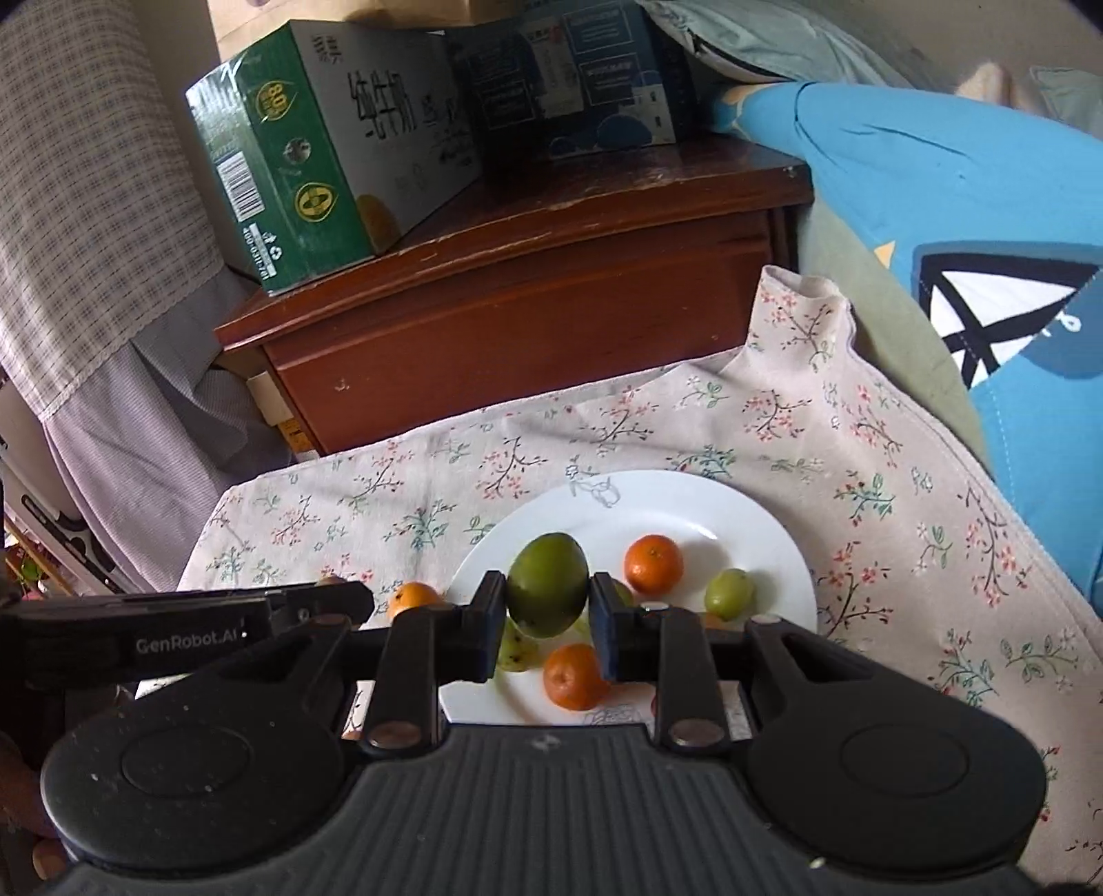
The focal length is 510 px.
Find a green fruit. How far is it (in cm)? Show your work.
Location: (549, 573)
Edge pixels: (547, 534), (547, 637)
Apparent size = 637 - 534 = 103 px
Physical size ~ 2.9 cm
Distance from the camera = focal length * physical size / apparent size = 510 * 2.9 / 103 = 14.4 cm
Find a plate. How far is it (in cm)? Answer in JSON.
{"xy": [717, 527], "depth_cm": 28.2}
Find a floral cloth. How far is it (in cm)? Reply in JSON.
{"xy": [932, 579], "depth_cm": 20.9}
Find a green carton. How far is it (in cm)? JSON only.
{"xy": [335, 131], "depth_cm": 27.8}
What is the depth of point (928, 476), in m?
0.206
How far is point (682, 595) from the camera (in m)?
0.262
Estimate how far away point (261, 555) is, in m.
0.392
